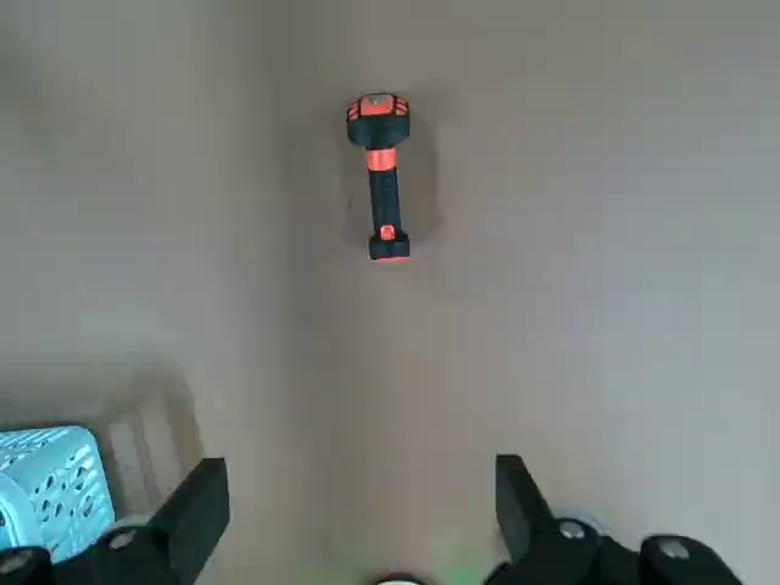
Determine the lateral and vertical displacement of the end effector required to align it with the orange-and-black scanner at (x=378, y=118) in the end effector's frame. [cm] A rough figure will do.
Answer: Move the gripper 1 cm to the left and 20 cm up.
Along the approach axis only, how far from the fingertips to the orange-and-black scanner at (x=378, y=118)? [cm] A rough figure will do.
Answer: Looks like 36 cm.
